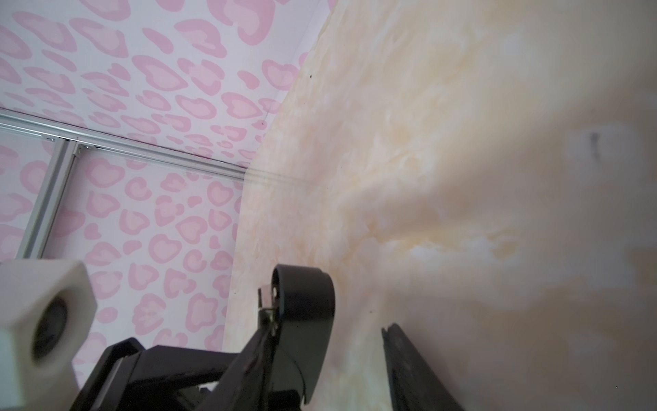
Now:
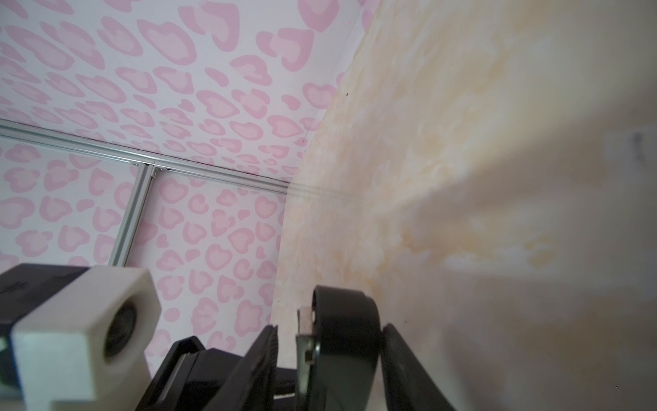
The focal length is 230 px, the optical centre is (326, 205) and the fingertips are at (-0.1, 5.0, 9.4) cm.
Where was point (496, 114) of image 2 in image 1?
[465, 107]
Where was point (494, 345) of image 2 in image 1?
[457, 332]
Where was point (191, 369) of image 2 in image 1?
[133, 370]
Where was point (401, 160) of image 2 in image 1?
[368, 149]
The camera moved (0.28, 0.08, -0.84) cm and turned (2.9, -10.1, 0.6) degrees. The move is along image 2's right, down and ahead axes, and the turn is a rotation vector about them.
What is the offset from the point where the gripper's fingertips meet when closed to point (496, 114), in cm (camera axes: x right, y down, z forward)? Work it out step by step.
Match in image 1: (465, 107)
Lens distortion: small
Corrected for the turn = (465, 107) rotated by (-2.9, 10.1, -0.6) degrees = (522, 107)
Disparity in x = 522 - 496 = 26 px
Pixels from centre = 522 - 326 = 196 px
Depth = (focal length * move right - pixels from centre * move ahead) / disparity = (230 * 0.28 - 196 * (-0.84)) / 26 = (64.4 - (-164.64)) / 26 = 229.04 / 26 = 8.8 cm
Right of the camera: about 6.5 cm
Down from the camera: about -3.3 cm
From the fingertips = (right, down, depth) - fingertips = (6.5, -3.3, 8.8) - (-0.1, 5.0, 9.4) = (6.6, -8.3, -0.6) cm
Would closing now pinch that exact spot? no
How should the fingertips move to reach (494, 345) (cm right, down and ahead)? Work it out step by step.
Match in image 1: (457, 332)
Lens distortion: small
Corrected for the turn = (457, 332) rotated by (-2.9, 10.1, -0.6) degrees = (525, 364)
Disparity in x = 525 - 494 = 31 px
Pixels from centre = 525 - 326 = 199 px
Depth = (focal length * move right - pixels from centre * move ahead) / disparity = (230 * 0.28 - 199 * (-0.84)) / 31 = (64.4 - (-167.16)) / 31 = 231.56 / 31 = 7.5 cm
Right of the camera: about 5.5 cm
Down from the camera: about 4.2 cm
From the fingertips = (right, down, depth) - fingertips = (5.5, 4.2, 7.5) - (-0.1, 5.0, 9.4) = (5.6, -0.8, -1.9) cm
Would closing now pinch that exact spot? no
